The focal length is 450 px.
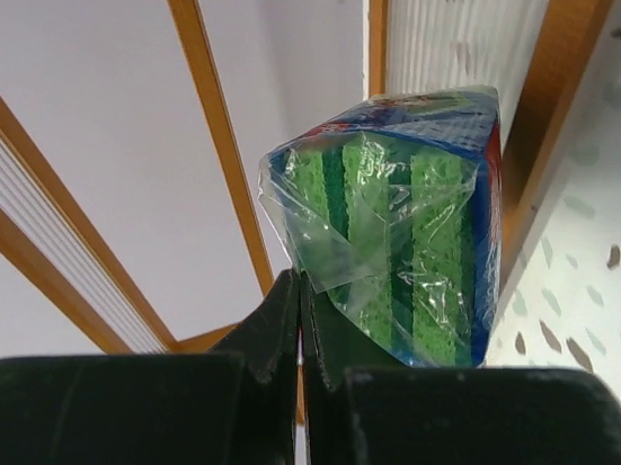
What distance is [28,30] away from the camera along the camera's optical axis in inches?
13.12

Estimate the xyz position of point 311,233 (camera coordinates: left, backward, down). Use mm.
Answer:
(0, -138, 0)

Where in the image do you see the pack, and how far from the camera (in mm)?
(408, 233), 125 mm

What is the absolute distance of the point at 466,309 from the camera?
0.13 metres

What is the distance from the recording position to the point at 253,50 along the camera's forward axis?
0.44m

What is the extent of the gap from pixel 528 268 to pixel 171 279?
1.572 feet

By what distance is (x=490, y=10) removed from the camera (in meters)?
0.23

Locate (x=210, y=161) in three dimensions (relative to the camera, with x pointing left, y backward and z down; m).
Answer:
(0.110, -0.486, -0.078)

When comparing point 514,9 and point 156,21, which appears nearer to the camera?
point 514,9

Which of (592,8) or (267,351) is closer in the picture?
(267,351)

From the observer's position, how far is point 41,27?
0.34m

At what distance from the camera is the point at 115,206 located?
49.1 cm

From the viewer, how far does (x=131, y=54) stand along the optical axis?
37.4cm

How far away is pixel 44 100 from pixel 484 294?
399mm

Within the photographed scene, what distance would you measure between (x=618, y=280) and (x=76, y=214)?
372 millimetres

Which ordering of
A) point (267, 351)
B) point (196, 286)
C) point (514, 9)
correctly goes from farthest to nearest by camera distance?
point (196, 286)
point (514, 9)
point (267, 351)

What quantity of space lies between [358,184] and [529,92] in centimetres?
11.2

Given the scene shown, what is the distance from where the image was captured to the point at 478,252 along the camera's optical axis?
0.12 meters
